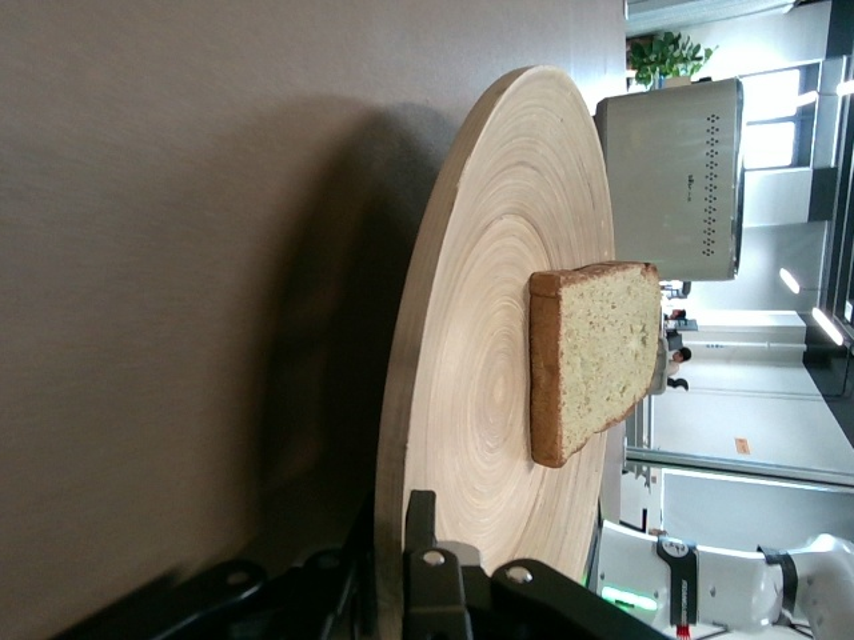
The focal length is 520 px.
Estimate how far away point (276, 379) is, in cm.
14.2
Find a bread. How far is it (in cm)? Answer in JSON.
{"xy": [597, 312], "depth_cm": 31.1}
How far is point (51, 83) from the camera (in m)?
0.089
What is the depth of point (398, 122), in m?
0.204
